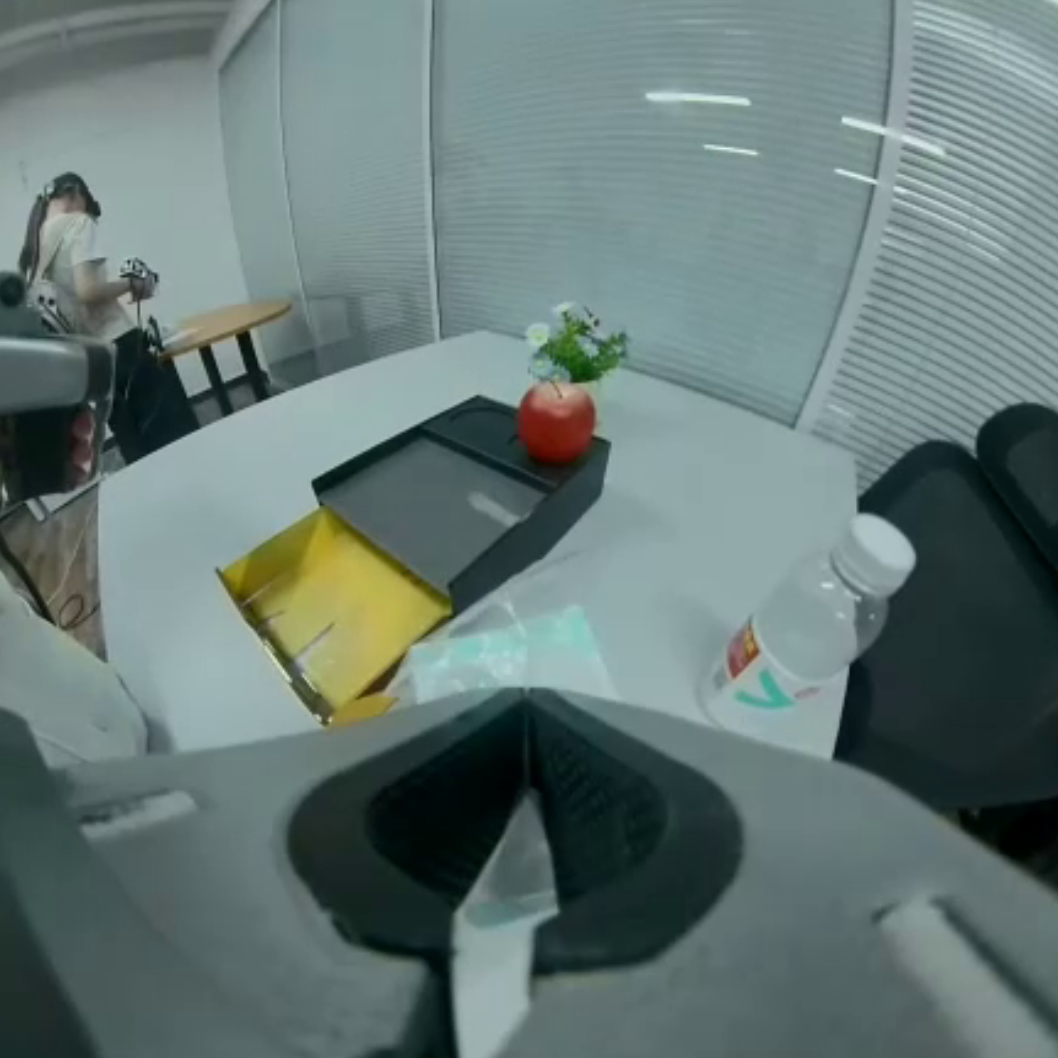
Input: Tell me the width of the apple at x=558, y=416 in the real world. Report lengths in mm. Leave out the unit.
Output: 75
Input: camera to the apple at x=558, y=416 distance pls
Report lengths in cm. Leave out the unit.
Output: 33.7
